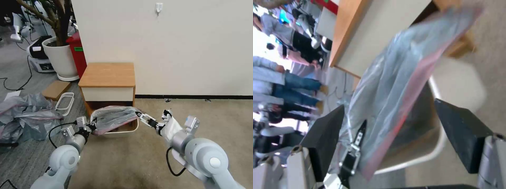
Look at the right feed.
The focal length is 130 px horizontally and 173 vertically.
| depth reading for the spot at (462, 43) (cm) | 50.7 |
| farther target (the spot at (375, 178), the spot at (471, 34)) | spot at (375, 178) |
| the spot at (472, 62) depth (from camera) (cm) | 49.7 |
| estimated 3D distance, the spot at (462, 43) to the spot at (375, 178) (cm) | 73.5 |
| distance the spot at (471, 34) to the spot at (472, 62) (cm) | 9.0 |
